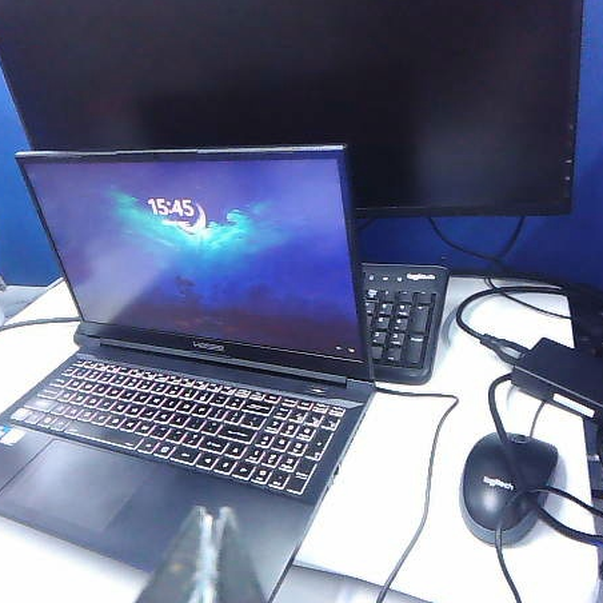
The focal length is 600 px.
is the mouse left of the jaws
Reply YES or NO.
NO.
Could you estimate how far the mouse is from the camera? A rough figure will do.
It's about 0.43 m away.
